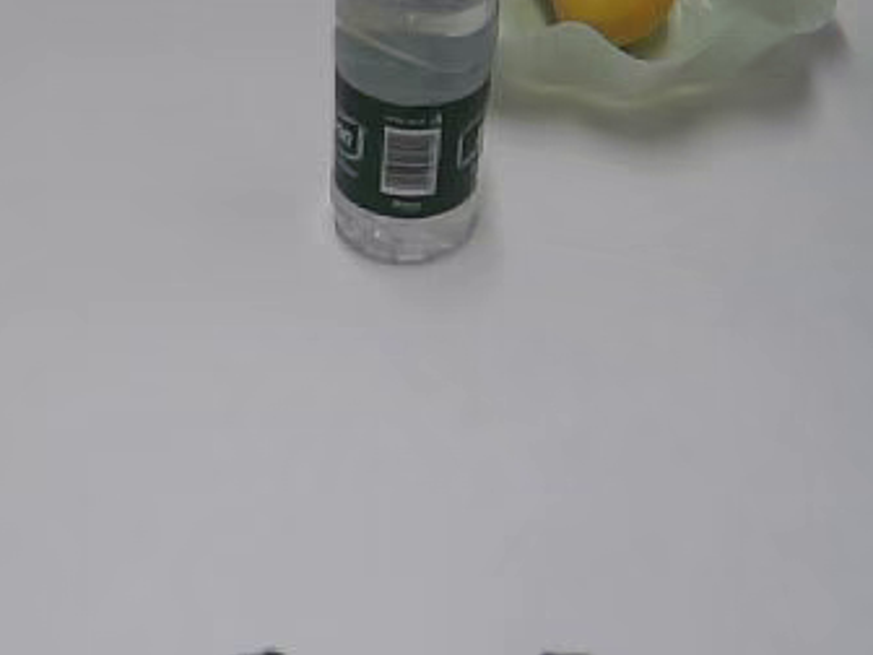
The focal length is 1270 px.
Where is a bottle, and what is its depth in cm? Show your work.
Location: (409, 79)
Edge pixels: (335, 43), (494, 46)
Size in the image = √((494 − 335)² + (46 − 43)²) = 159 px
Physical size ≈ 5.6 cm
Depth = focal length × physical size ÷ size in the image = 1270 × 5.6 ÷ 159 = 44.7 cm
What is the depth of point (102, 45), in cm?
60.0
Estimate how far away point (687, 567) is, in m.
0.41
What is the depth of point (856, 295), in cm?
50.4
